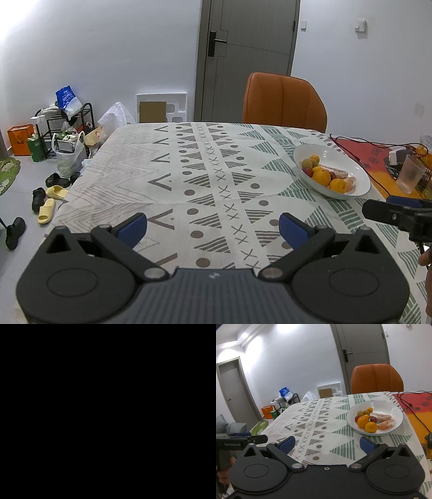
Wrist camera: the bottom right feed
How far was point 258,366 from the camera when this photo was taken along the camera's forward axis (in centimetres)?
186.1

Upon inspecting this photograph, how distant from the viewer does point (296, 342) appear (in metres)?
1.494

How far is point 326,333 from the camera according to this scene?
4.365ft

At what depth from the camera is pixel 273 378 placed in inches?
77.27

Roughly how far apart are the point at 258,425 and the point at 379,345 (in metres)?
3.305

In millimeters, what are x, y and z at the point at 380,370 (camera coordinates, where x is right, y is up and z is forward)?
(460, 365, 726)

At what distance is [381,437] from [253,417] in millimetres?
3024

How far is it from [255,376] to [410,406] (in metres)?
2.941

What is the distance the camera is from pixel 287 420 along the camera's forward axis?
51.8cm

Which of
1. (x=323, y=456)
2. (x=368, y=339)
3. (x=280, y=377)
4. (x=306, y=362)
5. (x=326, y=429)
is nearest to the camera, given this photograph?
(x=323, y=456)

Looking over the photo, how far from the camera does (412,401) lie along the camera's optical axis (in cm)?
38.8

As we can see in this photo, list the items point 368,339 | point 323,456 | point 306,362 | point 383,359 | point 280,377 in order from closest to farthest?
1. point 323,456
2. point 368,339
3. point 383,359
4. point 306,362
5. point 280,377

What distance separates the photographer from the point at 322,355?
5.135 ft

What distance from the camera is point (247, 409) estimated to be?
6.933ft

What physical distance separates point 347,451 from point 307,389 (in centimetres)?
184.4

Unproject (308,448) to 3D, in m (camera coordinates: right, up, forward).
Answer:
(-0.059, -0.115, 0.307)

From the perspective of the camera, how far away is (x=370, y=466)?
0.175ft

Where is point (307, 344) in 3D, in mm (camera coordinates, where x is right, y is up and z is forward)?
(-348, 1247, 1487)

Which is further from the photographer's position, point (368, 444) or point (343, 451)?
point (343, 451)

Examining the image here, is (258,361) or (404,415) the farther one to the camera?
(258,361)

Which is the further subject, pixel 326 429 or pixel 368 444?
pixel 326 429

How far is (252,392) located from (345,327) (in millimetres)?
2711

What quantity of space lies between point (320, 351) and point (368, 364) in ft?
3.655
